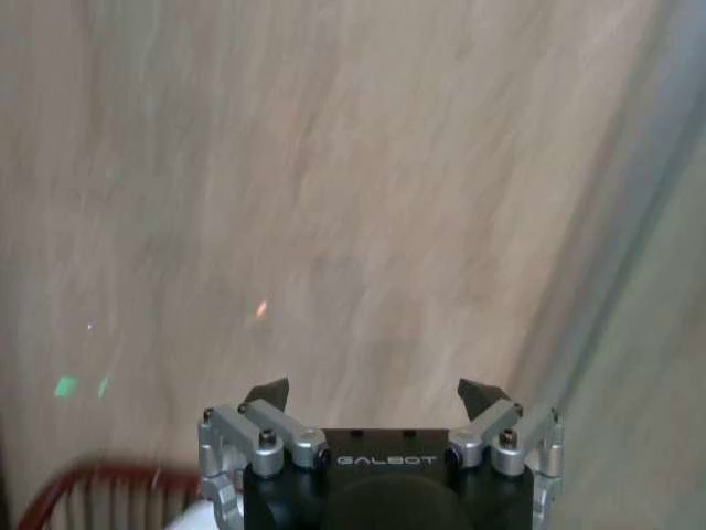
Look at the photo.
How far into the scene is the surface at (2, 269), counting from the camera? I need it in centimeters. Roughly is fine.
29 centimeters
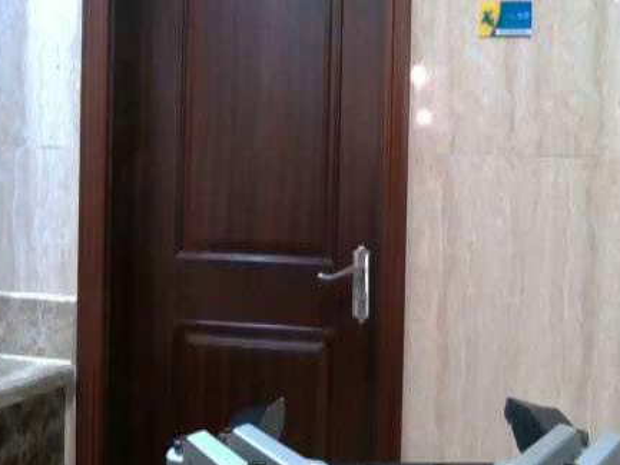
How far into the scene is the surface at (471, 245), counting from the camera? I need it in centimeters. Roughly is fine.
103 centimeters
